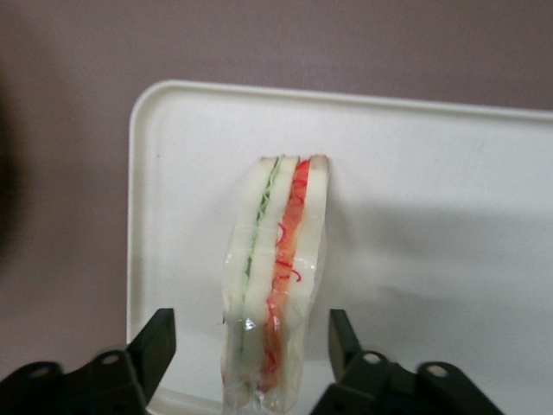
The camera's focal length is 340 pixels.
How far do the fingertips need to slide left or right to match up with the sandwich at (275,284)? Measured left/right from the fingertips, the sandwich at (275,284) sits 1.0 cm right.
